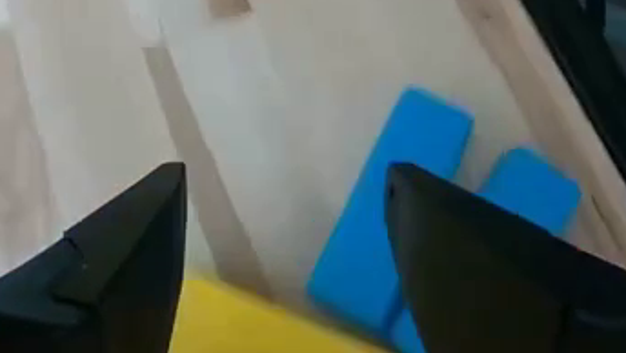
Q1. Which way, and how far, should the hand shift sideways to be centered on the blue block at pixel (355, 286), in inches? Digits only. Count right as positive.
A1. +1.0

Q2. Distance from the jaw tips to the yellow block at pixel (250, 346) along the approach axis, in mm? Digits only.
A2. 37

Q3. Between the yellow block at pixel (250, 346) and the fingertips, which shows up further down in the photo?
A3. the yellow block at pixel (250, 346)

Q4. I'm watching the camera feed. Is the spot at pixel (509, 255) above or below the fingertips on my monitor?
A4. below

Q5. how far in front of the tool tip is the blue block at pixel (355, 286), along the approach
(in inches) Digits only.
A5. 1.9

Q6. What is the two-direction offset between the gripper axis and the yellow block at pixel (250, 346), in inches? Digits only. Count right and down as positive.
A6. (-0.2, +2.8)

